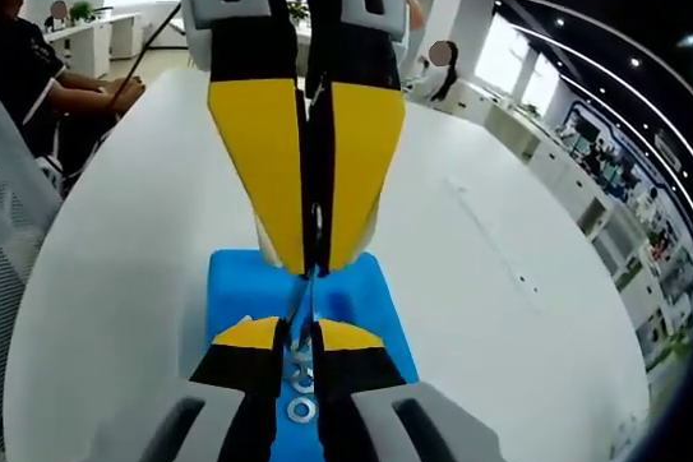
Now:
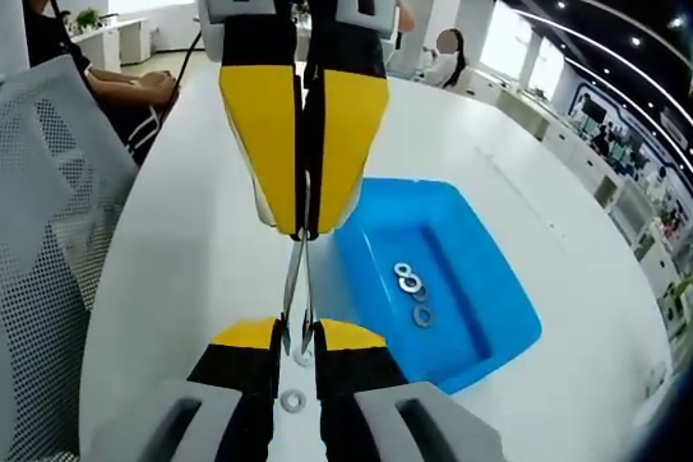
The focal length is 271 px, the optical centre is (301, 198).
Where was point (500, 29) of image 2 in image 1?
[496, 43]
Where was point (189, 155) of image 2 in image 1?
[106, 188]
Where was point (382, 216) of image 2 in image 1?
[275, 283]
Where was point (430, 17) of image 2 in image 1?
[426, 27]
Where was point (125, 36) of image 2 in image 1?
[117, 30]
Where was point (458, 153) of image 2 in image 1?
[419, 187]
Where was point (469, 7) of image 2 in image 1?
[465, 19]
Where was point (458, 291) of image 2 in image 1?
hidden
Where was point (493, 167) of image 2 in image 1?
[460, 203]
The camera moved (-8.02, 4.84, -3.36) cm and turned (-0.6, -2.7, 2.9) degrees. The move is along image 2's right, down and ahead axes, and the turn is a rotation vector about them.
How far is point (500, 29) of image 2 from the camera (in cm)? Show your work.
Match in image 1: (496, 43)
Lens distortion: too large to triangulate
Depth ≈ 313.6 cm
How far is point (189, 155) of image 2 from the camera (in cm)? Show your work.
Match in image 1: (106, 188)
Lens distortion: too large to triangulate
Depth ≈ 29.5 cm
